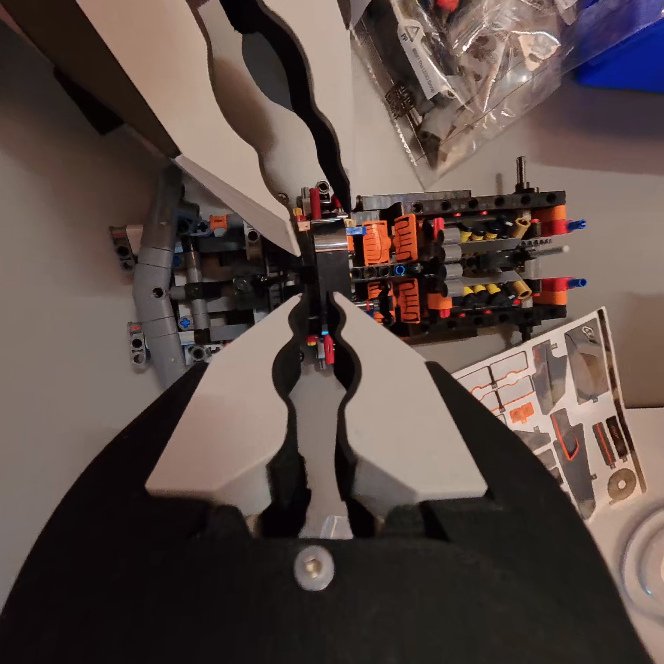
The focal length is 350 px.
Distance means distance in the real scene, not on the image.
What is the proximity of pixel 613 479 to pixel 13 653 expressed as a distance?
1.059ft

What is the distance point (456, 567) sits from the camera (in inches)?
1.99

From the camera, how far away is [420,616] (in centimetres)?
4.6

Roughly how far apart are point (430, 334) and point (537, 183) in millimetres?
128

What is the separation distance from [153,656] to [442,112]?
0.245 m

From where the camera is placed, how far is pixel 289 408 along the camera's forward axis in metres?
0.080

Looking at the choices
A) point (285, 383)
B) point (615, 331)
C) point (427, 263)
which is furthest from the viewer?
point (615, 331)

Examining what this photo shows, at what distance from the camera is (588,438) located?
0.810 feet

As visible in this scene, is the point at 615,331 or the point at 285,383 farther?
the point at 615,331

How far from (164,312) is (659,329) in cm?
32.5

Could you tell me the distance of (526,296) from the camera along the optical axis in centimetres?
19.8

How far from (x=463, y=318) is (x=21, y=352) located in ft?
0.795

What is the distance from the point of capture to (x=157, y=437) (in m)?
0.071

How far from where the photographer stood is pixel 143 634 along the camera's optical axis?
4.2 centimetres

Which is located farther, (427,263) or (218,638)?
(427,263)

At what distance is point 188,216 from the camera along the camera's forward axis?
0.527 feet

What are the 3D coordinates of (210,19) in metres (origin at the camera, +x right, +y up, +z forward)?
(-0.066, 0.169, 0.182)

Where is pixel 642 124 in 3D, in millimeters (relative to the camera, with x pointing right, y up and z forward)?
(206, 138, 238)

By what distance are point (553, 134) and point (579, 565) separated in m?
0.258

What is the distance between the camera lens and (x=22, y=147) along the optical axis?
17.1 centimetres

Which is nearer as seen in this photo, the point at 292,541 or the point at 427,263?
the point at 292,541

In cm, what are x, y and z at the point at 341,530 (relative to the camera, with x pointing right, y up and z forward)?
(0.5, -12.6, 22.2)

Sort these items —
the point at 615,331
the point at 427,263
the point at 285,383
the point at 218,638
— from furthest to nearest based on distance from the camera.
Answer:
the point at 615,331 > the point at 427,263 > the point at 285,383 > the point at 218,638
